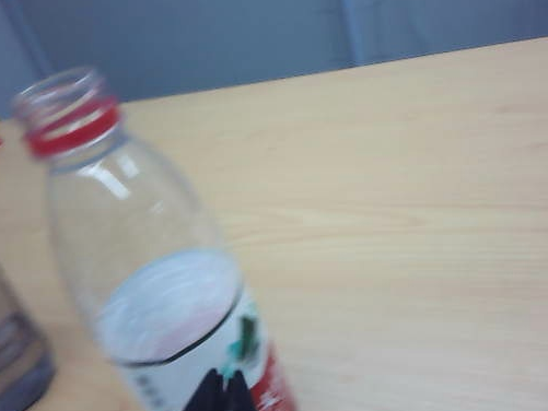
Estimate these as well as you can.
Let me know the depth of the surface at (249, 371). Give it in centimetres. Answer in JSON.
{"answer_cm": 21.1}
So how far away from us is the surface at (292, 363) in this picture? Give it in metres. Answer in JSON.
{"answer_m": 0.330}
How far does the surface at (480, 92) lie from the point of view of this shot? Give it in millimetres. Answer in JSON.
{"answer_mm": 562}
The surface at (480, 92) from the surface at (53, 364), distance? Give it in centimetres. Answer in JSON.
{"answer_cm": 50.6}
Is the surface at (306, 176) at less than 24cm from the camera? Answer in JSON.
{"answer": false}
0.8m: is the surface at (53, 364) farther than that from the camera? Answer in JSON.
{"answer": false}
